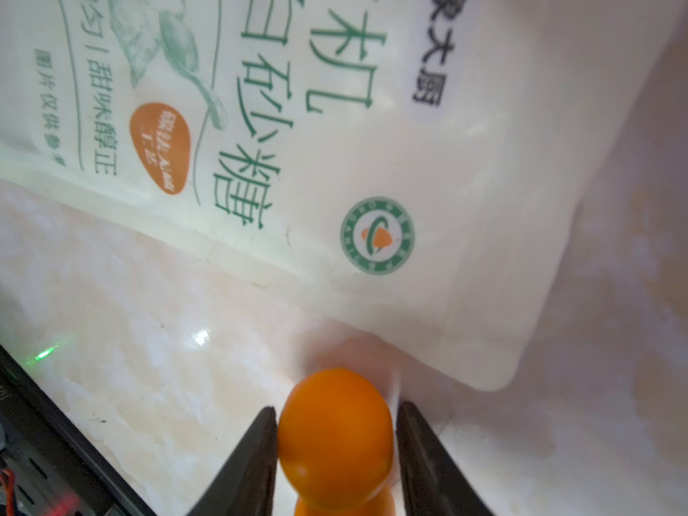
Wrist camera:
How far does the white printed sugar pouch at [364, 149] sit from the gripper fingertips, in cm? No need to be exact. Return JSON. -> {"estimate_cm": 8}
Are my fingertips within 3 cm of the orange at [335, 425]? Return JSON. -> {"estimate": true}
